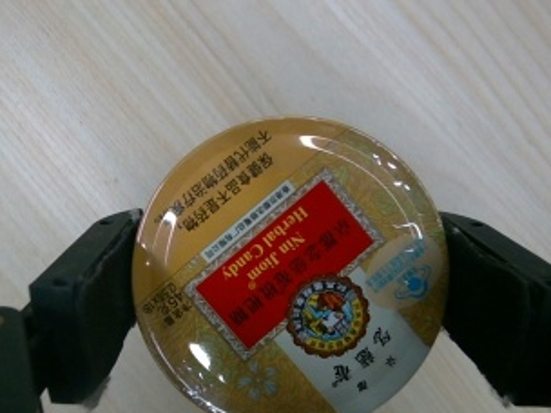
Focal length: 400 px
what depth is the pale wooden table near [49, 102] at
Somewhere near 0.142 m.

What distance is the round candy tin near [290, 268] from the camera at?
The depth is 0.076 m.

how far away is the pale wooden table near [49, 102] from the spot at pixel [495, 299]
Around 0.152 m, point to point.

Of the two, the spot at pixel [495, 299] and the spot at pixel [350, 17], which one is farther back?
Probably the spot at pixel [350, 17].

